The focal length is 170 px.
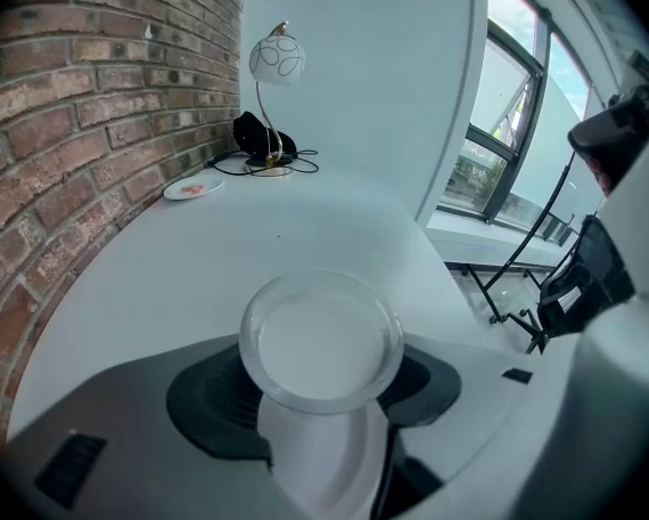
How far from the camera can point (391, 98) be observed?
1.881 ft

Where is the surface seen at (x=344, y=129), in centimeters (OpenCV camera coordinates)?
(9.9, -60.6, 67.5)

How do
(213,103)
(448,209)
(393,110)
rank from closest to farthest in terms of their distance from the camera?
(213,103) < (393,110) < (448,209)

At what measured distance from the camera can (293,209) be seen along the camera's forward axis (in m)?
0.316

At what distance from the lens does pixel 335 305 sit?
0.087 m

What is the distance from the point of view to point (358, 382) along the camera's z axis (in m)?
0.071

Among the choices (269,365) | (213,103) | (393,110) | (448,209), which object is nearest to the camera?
(269,365)

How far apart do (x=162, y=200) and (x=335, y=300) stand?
0.465 m

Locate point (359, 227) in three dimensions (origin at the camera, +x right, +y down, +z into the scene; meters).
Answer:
(0.062, -0.058, 0.300)

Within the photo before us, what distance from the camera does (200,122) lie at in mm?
367

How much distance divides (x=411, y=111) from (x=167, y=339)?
1.087 m

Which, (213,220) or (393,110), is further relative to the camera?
(393,110)

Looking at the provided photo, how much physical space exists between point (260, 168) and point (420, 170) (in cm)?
85.3

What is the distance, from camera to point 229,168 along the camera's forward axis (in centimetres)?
46.3

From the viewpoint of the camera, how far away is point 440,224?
1.129m

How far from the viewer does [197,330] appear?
139 mm

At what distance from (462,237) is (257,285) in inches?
58.68

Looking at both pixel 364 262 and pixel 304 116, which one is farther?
pixel 304 116

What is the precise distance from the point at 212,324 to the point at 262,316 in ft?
0.353

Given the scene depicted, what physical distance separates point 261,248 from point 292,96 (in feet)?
2.529

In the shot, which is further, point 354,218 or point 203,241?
point 354,218

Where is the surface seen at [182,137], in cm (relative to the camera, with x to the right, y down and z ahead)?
(-38.8, -33.1, 31.7)

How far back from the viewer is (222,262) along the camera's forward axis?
0.202 m
